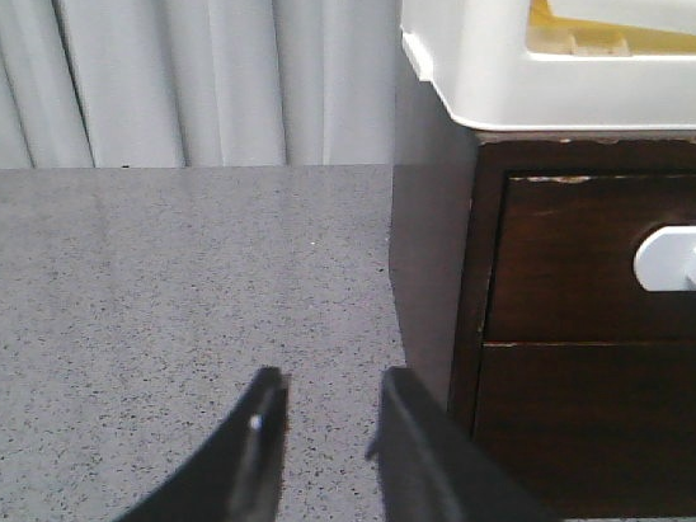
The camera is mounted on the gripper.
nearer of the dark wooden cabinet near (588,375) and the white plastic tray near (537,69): The white plastic tray.
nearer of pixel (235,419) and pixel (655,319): Pixel (235,419).
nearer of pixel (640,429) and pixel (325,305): Pixel (640,429).
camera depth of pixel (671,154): 24.3 centimeters.
